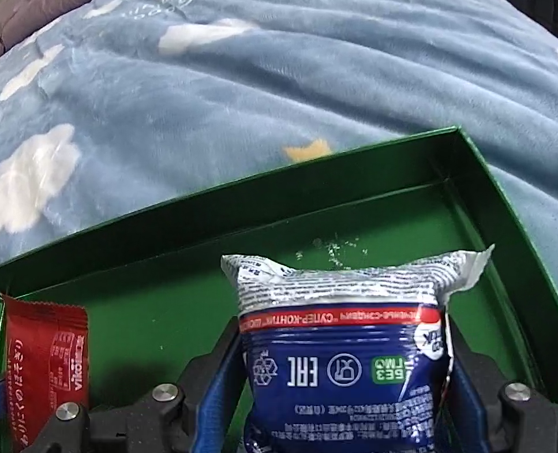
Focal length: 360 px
Of the surface at (345, 25) and the surface at (306, 359), which has the smaller depth? Tell me briefly.
Answer:
Should be the surface at (306, 359).
Give me the depth of the surface at (453, 111). Tell me briefly.
Answer:
Maybe 0.172 meters.
Which is nearer in depth, the surface at (442, 362) or the surface at (223, 252)? Tell me briefly.
Answer:
Should be the surface at (442, 362).
So how far away from us is the surface at (249, 253) in this picture? Tell me briefly.
Answer:
I'd say 0.160 meters.
What distance separates the surface at (306, 359) from the surface at (345, 25)? Tell me briefly.
Answer:
0.280 meters or so.
Where along the depth axis is the surface at (90, 356), counting from the camera? Tell me briefly.
Answer:
Estimated at 0.151 meters.
